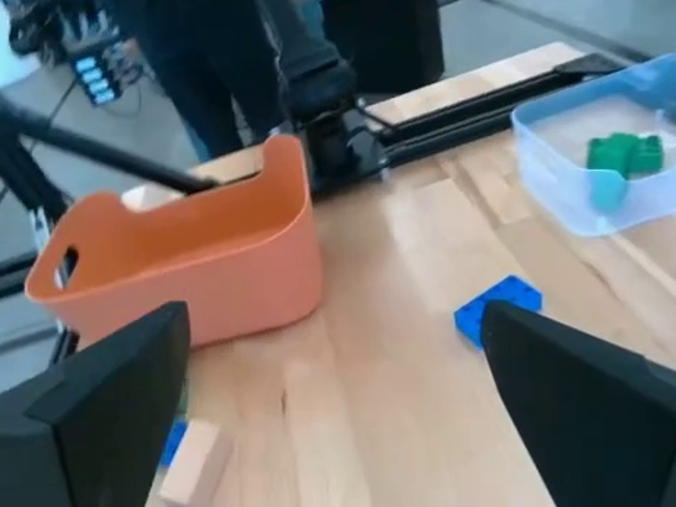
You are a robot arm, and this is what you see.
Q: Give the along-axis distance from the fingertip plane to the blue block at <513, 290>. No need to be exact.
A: Around 25 cm
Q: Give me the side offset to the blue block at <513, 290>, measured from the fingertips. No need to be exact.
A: 17 cm to the right
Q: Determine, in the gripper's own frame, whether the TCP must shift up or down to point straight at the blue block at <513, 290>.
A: Down
